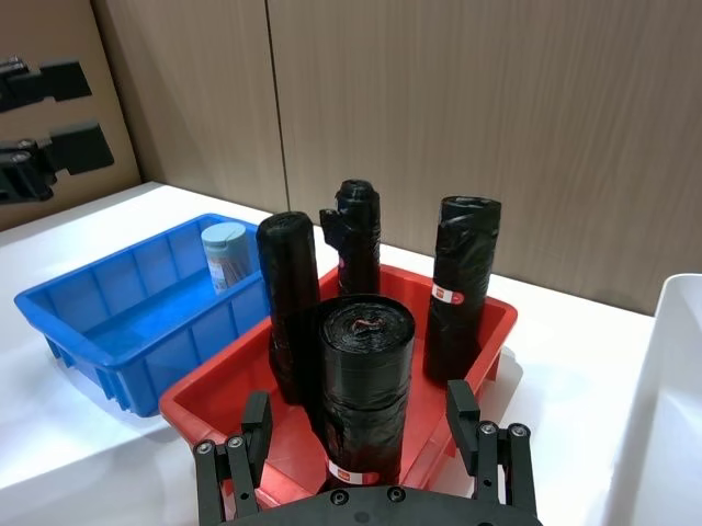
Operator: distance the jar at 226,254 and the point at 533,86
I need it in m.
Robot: ~0.364 meters
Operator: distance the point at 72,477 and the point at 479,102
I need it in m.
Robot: ~0.507 meters
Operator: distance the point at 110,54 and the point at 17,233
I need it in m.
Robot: ~0.359 meters
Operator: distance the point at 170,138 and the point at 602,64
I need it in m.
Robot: ~0.695 meters
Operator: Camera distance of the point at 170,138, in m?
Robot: ~0.797 meters
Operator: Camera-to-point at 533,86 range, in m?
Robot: ~0.432 meters
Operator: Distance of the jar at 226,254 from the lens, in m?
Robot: ~0.473 meters
